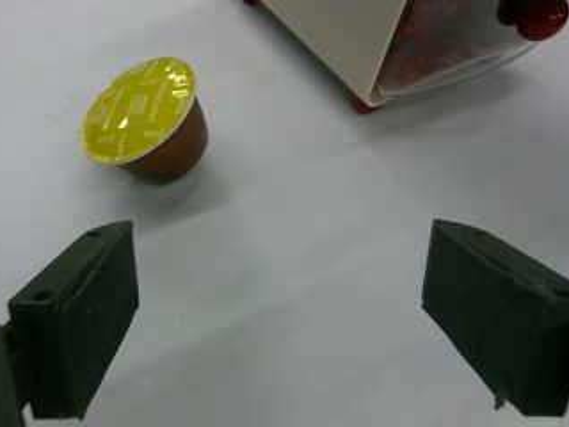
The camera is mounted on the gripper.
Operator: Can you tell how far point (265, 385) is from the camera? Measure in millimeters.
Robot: About 131 millimeters
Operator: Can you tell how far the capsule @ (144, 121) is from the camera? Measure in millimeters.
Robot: About 139 millimeters
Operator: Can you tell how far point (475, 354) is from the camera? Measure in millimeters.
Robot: About 81 millimeters
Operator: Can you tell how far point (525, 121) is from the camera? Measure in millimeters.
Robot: About 222 millimeters
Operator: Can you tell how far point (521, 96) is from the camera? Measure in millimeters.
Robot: About 235 millimeters
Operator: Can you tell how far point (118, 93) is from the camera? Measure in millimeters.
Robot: About 154 millimeters
